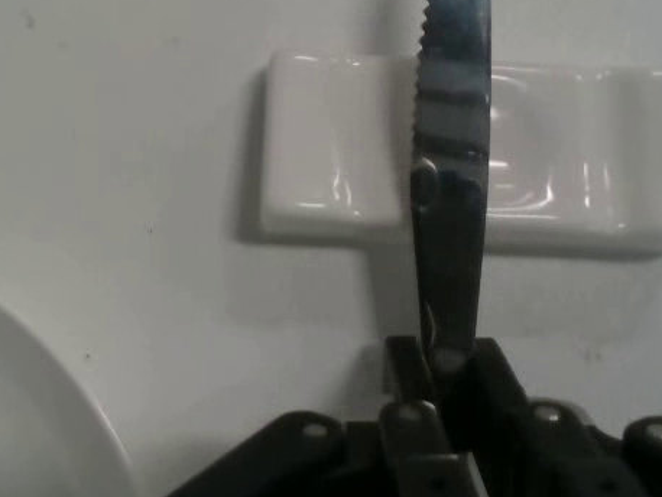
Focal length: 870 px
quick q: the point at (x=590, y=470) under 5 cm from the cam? No
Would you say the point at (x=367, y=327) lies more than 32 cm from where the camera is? No
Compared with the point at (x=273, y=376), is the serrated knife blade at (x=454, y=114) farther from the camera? No
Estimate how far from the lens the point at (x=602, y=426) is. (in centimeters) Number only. 21.5
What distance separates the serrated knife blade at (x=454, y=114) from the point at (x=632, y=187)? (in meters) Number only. 0.052
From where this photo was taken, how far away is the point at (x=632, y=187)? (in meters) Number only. 0.206
